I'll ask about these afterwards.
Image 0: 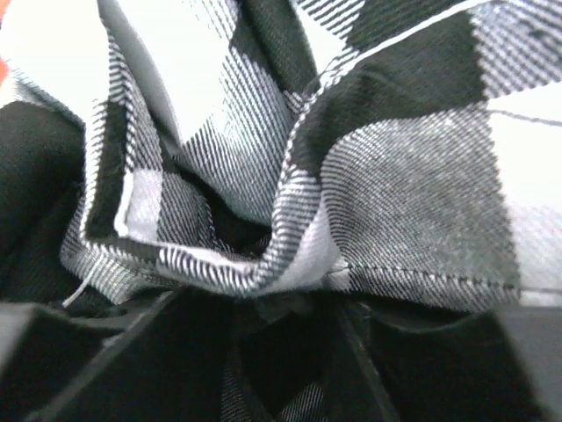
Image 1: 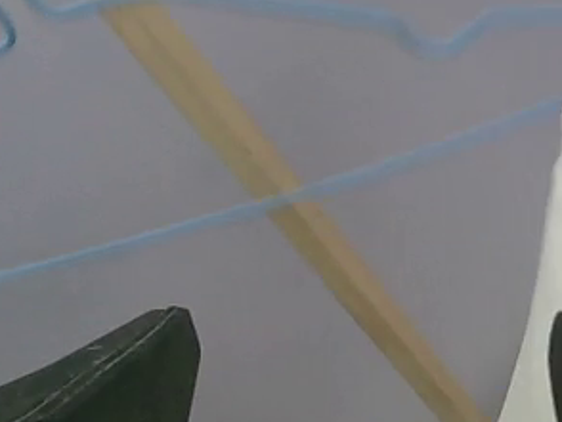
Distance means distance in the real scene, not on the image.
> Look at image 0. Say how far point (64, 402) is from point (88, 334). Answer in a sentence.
A string stretched from point (64, 402) to point (88, 334) would measure 0.7 cm.
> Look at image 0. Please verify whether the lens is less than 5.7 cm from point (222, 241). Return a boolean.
False
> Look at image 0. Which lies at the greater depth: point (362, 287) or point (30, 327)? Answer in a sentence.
From the camera's viewpoint, the farther of point (362, 287) and point (30, 327) is point (362, 287).
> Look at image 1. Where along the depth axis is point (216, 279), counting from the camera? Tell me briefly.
The z-distance from the camera to point (216, 279) is 54.2 cm.
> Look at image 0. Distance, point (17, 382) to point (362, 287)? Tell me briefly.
The 3D distance between point (17, 382) and point (362, 287) comes to 7.1 cm.
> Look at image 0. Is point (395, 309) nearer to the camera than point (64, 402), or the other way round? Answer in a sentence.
Of point (64, 402) and point (395, 309), nearest the camera position is point (64, 402).
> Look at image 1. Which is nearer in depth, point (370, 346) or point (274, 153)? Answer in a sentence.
Looking at point (370, 346) and point (274, 153), the camera sits closer to point (274, 153).
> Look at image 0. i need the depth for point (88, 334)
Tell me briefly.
The depth of point (88, 334) is 4.1 cm.
